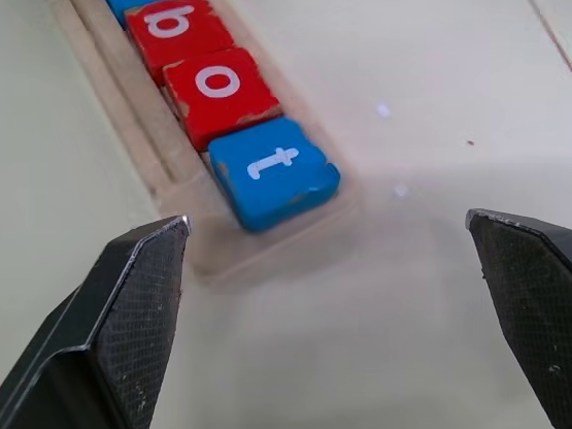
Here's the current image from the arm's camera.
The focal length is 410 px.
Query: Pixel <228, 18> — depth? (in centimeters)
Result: 16.4 centimeters
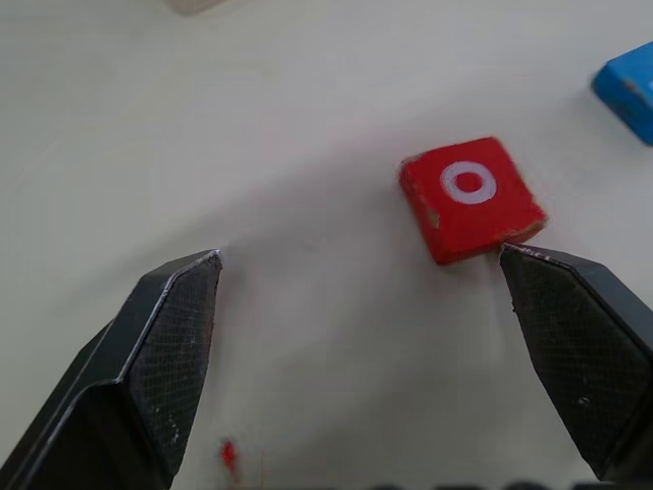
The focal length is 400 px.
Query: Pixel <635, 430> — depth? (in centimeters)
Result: 6.0 centimeters
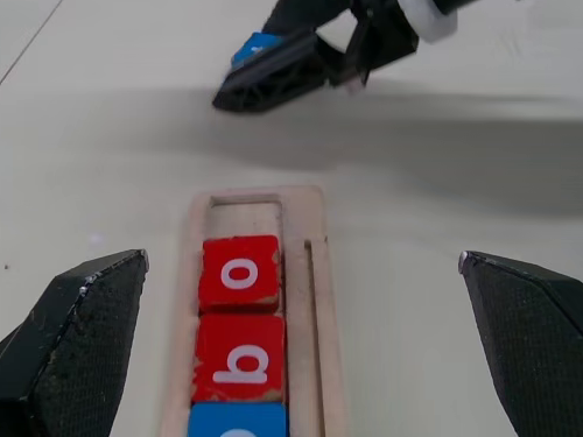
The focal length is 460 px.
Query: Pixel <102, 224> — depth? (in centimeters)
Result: 20.4 centimeters
